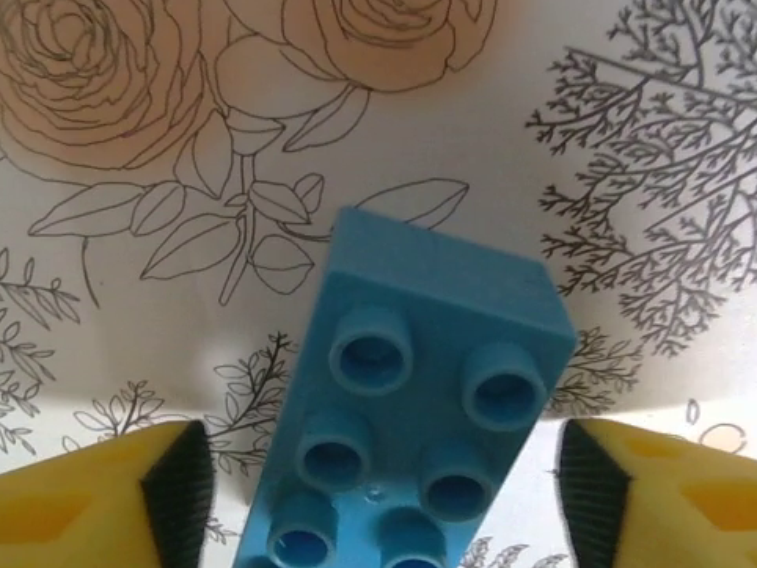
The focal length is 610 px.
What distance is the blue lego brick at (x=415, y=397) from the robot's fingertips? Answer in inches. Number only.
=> 0.8
